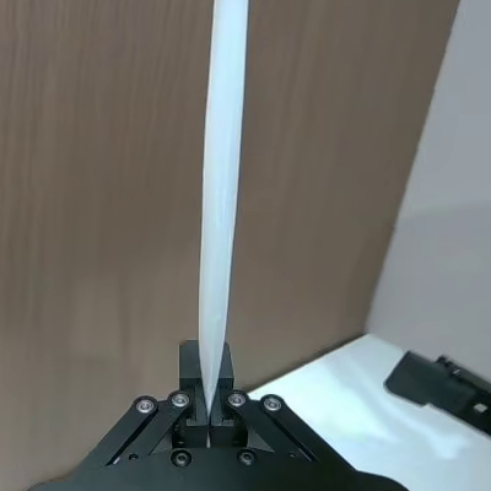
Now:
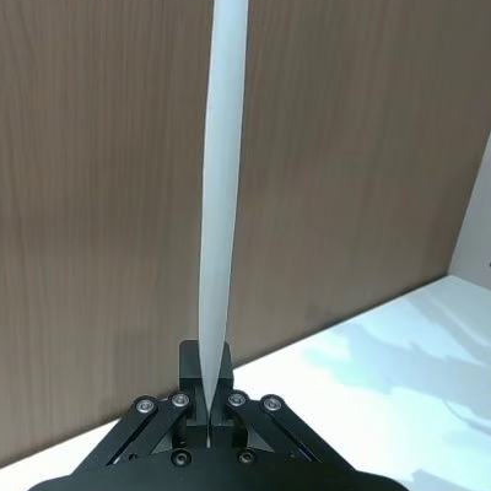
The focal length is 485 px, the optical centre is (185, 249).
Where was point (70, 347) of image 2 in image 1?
out of view
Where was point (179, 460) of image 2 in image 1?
on the gripper
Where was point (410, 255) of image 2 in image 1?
[326, 317]
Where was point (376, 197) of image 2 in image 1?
[289, 260]
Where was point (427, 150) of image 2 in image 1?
[342, 212]
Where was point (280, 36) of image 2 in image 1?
[179, 91]
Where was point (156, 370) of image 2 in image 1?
[29, 462]
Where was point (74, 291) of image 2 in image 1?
out of view
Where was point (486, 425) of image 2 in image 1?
out of view
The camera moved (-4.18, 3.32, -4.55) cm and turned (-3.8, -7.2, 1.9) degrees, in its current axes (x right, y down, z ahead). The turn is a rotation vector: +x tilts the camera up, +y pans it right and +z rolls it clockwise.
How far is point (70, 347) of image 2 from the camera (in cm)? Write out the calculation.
Same point in image 1: out of view, so can't triangulate
Estimated depth ≈ 37.2 cm
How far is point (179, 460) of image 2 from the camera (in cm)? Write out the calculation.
Same point in image 1: it moves with the camera, so can't triangulate
Estimated depth ≈ 13.7 cm
